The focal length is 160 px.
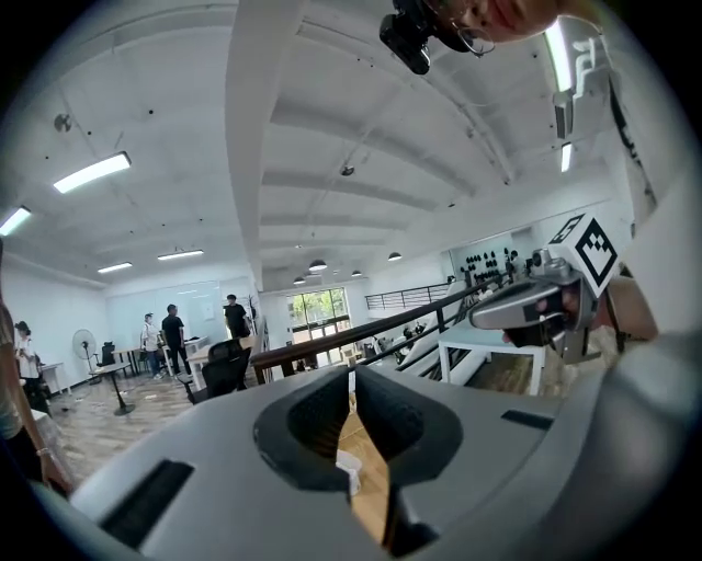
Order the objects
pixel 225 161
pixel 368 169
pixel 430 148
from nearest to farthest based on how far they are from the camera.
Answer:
pixel 225 161
pixel 430 148
pixel 368 169

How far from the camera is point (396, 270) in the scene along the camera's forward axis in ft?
24.167

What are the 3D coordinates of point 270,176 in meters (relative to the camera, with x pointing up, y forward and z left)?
(2.157, 2.817, 1.616)

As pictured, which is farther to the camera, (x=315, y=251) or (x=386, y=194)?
(x=315, y=251)

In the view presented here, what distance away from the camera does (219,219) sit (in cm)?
364.1

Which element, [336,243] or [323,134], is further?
[336,243]

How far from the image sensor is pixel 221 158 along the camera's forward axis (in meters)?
1.993

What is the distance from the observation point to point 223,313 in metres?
4.303

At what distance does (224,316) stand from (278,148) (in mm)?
4703

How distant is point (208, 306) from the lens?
13.493 ft

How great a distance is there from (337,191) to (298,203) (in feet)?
3.596

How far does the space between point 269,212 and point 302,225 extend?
3.509 ft

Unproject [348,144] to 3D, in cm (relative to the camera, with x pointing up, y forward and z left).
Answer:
(244.8, 239.8, 4.1)

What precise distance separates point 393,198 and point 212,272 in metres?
5.960

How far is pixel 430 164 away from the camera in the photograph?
2.985 metres

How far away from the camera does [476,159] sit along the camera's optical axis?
8.976 ft

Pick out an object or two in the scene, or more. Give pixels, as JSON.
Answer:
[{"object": "container", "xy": [346, 464]}]

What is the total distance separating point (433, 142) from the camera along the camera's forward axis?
2390 millimetres
